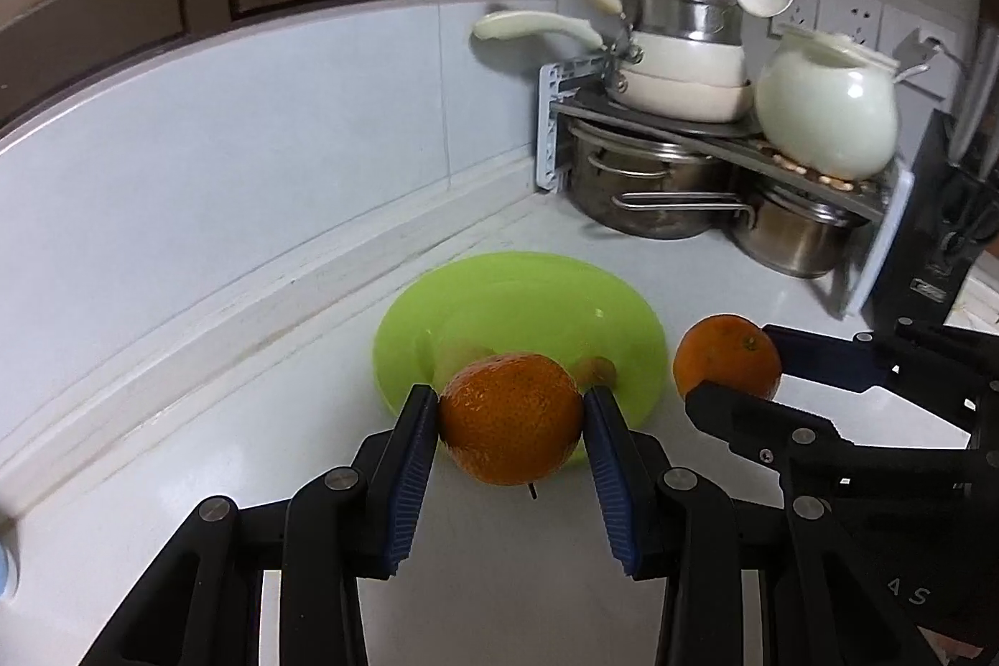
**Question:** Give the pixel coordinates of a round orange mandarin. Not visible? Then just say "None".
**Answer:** <508, 421>

